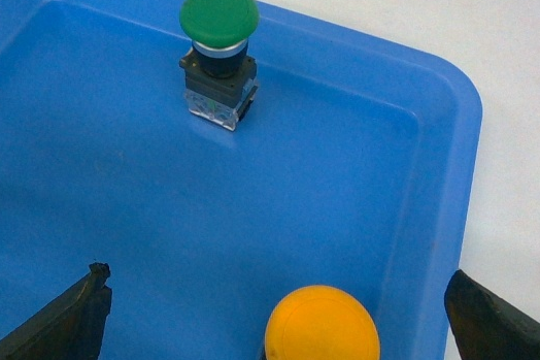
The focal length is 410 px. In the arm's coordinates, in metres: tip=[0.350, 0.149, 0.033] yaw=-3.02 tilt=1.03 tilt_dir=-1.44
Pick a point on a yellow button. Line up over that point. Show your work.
Yellow button: at (319, 347)
Spot straight below the gripper: (266, 325)
Gap right in the picture ~ 0.018 m
Gap up in the picture ~ -0.007 m
Picture right, in the arm's axes = (cos(yaw), sin(yaw)) = (cos(-3.02), sin(-3.02)) = (-0.993, -0.121)
Picture up, in the arm's axes = (-sin(yaw), cos(yaw)) = (0.121, -0.993)
Move = gap right * picture right + gap up * picture up = 0.018 * (-0.993, -0.121) + (-0.007) * (0.121, -0.993) = (-0.019, 0.005) m
New position = tip + move = (0.350, 0.149) + (-0.019, 0.005) = (0.331, 0.154) m
Distance to move = sqrt((-0.019)**2 + 0.005**2) = 0.01965 m
Already lined up (within 0.02 m)? 0.01965 < 0.02, so yes
